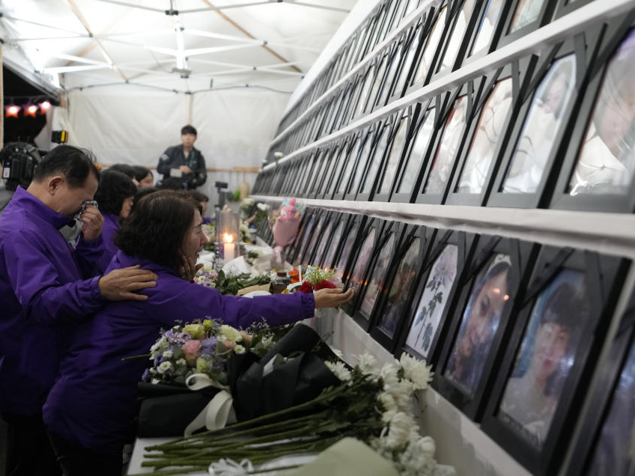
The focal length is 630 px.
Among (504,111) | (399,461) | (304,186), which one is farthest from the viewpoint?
(304,186)

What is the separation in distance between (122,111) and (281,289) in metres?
9.90

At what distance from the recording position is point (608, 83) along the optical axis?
1.40 metres

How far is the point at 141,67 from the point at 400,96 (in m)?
9.94

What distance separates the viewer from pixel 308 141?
6.08m

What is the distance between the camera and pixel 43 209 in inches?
112

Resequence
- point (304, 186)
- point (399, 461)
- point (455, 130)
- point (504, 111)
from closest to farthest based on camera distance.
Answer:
point (399, 461) < point (504, 111) < point (455, 130) < point (304, 186)

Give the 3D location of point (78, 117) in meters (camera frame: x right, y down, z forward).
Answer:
(-4.55, -2.28, 12.11)

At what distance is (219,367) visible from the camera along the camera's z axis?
2033 millimetres

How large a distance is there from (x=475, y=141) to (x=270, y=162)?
8.33m

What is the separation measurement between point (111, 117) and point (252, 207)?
203 inches

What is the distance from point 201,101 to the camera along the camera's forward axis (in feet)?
40.2

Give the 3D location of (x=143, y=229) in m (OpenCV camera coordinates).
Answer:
(-0.67, -0.03, 2.46)

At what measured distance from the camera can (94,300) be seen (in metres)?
2.43

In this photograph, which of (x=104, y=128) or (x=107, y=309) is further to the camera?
(x=104, y=128)

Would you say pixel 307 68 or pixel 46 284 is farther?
pixel 307 68

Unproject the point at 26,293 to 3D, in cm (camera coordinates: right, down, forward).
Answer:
(-116, 22, 254)

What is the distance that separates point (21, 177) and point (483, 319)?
130 inches

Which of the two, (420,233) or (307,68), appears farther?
(307,68)

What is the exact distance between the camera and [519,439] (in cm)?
135

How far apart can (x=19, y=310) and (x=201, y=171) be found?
27.6 ft

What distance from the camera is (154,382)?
2.03 m

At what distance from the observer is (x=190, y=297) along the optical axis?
7.81 ft
